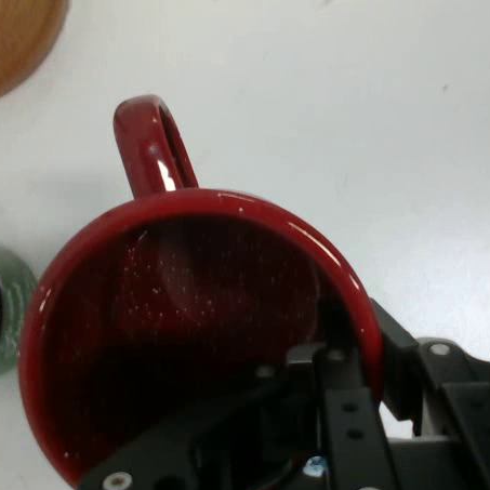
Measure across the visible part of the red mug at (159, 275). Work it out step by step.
Real size ~ 7.9 cm
Edge pixels: (27, 314), (316, 231)
Size in the image = sqrt((316 - 27)**2 + (314 - 231)**2) = 301 px
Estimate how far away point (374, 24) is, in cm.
37.3
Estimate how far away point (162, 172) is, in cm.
20.3
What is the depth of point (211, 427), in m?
0.12
